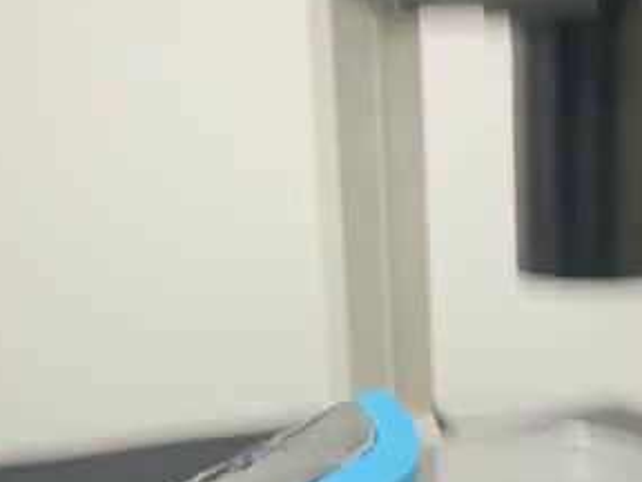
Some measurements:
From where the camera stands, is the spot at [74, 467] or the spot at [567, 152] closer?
the spot at [567, 152]
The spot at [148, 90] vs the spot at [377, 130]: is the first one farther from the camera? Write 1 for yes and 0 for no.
1
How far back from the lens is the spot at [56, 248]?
1.023 m
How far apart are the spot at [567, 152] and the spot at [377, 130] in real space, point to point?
0.139 m
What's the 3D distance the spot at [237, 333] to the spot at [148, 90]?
0.280 m
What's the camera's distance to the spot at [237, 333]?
1.069 m
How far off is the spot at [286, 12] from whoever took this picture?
1.018 m
